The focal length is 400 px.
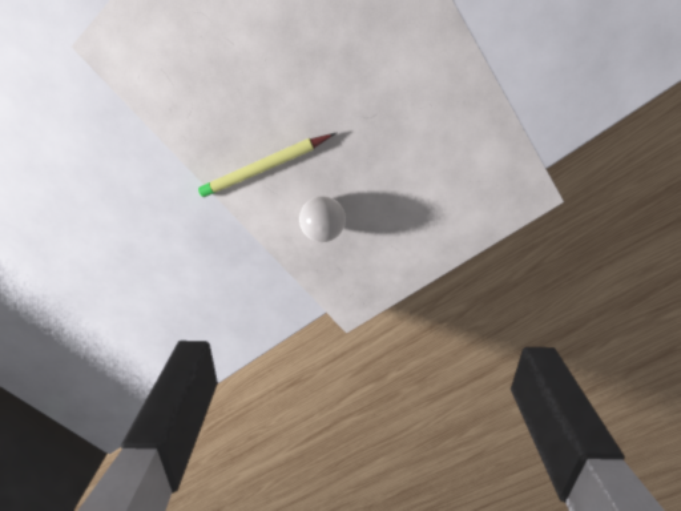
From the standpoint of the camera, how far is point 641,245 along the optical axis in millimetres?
1176

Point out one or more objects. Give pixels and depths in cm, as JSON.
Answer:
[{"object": "marker", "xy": [262, 165], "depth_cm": 35.6}, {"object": "ball", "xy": [322, 218], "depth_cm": 34.6}]

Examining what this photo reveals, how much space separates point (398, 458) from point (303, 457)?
392mm

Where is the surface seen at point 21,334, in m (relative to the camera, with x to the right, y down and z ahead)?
(-0.374, 0.093, 0.466)

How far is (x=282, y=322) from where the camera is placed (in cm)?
45.1

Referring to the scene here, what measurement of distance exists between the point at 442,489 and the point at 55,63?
6.428 ft

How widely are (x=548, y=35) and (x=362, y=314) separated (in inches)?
12.06

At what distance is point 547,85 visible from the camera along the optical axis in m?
0.331

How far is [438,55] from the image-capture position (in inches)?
12.68

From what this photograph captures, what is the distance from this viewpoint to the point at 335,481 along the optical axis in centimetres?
172.6

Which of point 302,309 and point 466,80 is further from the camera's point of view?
point 302,309

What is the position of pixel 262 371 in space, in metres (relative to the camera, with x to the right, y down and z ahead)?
(-0.282, 0.421, 1.438)

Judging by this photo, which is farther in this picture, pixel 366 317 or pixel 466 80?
pixel 366 317

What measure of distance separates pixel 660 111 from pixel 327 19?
1.084 metres

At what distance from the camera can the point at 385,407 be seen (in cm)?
151.1

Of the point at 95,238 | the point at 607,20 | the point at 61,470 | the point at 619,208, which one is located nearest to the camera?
the point at 607,20

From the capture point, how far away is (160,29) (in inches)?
12.50

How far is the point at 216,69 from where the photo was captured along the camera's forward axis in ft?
1.083
